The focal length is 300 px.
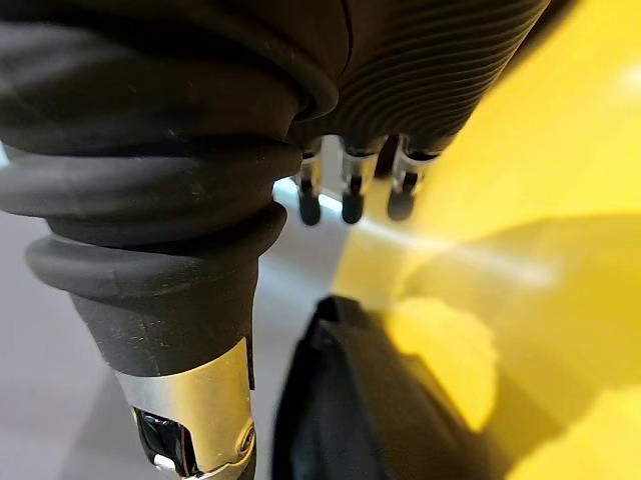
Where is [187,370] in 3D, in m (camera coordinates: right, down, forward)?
(-0.029, 0.028, 0.071)

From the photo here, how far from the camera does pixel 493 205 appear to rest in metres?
0.157

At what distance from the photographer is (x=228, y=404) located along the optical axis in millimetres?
82

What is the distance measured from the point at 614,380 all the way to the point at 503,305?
47mm

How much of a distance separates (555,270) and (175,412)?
139mm

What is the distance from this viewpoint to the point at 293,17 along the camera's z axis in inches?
1.85

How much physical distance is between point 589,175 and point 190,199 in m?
0.145

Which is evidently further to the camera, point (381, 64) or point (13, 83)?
point (381, 64)

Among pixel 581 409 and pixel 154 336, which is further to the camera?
pixel 581 409

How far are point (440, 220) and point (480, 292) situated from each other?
62 millimetres

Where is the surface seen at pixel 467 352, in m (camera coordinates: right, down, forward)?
(0.073, 0.048, 0.144)

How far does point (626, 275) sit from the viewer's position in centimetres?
9.6

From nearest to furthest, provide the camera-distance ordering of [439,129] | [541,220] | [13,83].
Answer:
[13,83]
[439,129]
[541,220]

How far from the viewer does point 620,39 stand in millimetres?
120

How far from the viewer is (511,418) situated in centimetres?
11.6

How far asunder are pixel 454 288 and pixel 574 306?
0.198ft

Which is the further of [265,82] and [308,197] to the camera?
[308,197]

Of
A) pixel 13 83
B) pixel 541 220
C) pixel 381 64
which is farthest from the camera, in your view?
pixel 541 220

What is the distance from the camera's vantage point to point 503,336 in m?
0.130

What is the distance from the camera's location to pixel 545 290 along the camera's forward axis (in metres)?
0.119

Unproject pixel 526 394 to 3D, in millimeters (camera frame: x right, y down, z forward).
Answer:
(79, 54, 113)

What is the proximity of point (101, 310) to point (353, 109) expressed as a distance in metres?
0.075

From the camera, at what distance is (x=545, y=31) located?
16.2 cm
